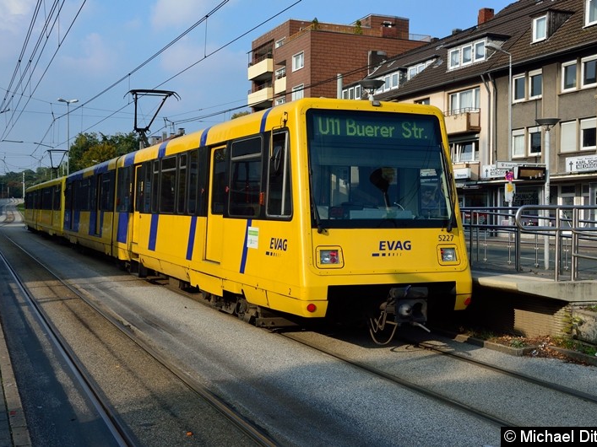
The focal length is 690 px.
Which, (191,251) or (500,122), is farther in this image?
(500,122)

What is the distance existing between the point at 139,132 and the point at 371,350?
16890 mm

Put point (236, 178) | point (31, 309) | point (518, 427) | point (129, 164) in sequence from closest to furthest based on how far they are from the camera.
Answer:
point (518, 427) < point (236, 178) < point (31, 309) < point (129, 164)

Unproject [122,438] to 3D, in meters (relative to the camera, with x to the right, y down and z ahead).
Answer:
(-1.34, 1.63, 5.25)

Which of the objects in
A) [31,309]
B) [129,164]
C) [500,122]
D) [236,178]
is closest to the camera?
[236,178]

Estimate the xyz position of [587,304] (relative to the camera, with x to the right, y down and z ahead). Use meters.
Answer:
(3.42, 0.97, 8.23)

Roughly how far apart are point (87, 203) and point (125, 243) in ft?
21.9

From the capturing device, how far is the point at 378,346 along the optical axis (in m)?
8.50

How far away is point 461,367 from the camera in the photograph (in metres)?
7.35

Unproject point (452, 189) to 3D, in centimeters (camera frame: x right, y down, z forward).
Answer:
(186, -41, 839)

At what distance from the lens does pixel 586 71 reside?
30.0 m

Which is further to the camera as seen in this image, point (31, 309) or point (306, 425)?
point (31, 309)

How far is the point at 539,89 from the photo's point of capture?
32.6 metres

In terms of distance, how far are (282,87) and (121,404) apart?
47400mm

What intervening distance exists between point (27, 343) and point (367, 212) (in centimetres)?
464

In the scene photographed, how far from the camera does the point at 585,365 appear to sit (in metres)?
7.43

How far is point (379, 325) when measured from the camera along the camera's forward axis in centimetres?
816

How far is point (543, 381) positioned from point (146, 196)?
9.62 m

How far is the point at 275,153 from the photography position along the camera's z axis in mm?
8279

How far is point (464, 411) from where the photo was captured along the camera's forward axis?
5810 mm

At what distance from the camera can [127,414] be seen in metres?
5.84

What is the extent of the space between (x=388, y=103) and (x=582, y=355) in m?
3.60

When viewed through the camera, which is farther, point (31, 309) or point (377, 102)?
point (31, 309)
